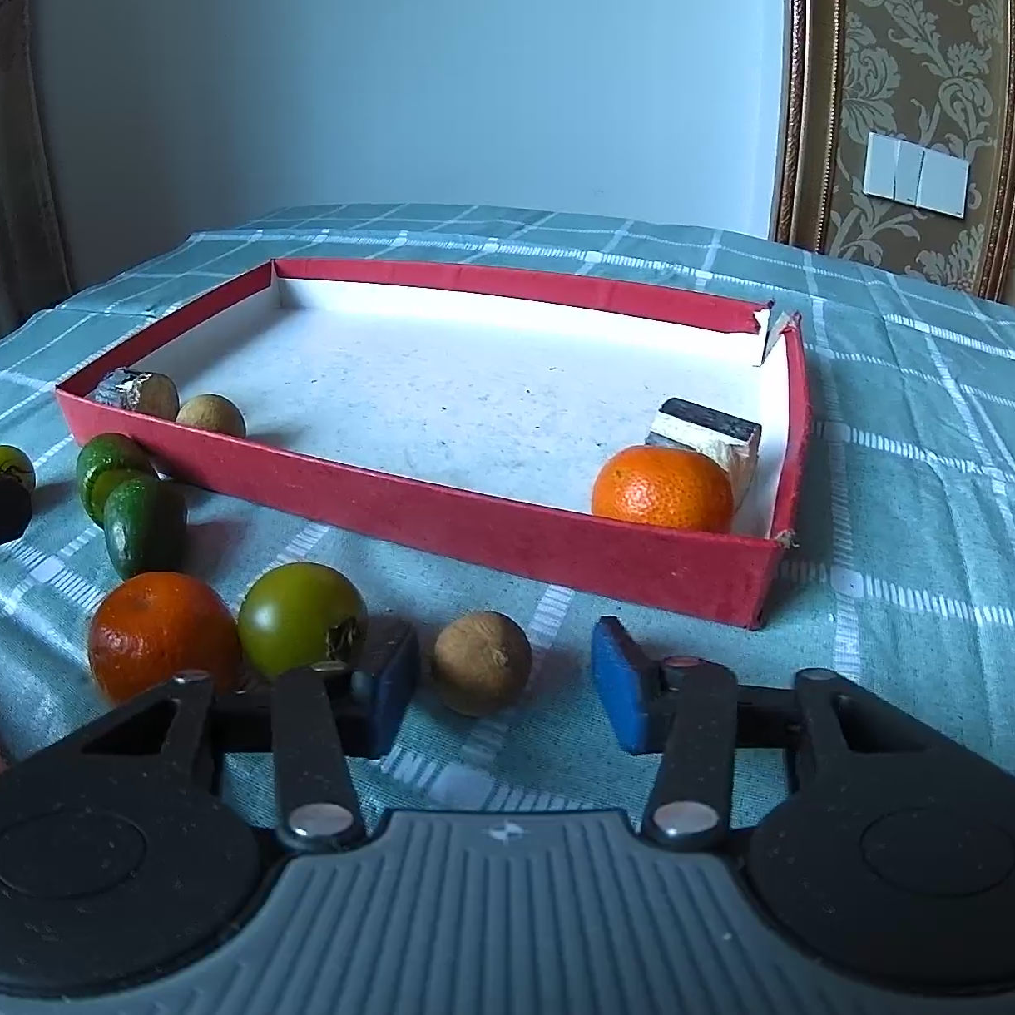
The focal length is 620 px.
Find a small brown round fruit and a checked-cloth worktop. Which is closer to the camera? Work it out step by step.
Small brown round fruit: pixel (481, 662), depth ≈ 14.2 cm
Checked-cloth worktop: pixel (967, 516), depth ≈ 21.0 cm
Compare the depths: 14.2 < 21.0
Closer: small brown round fruit
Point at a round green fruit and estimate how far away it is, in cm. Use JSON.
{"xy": [299, 615], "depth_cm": 14.4}
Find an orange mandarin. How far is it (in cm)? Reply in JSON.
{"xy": [661, 486], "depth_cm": 17.0}
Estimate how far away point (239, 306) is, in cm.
35.3
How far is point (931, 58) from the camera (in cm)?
53.2
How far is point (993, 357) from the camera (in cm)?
35.2
